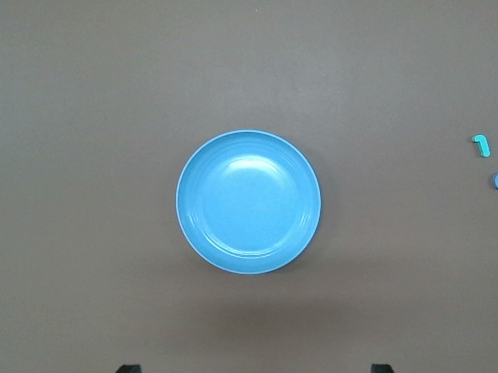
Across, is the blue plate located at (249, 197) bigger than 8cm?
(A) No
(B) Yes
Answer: B
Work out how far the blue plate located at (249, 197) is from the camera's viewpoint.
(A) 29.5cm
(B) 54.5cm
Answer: B
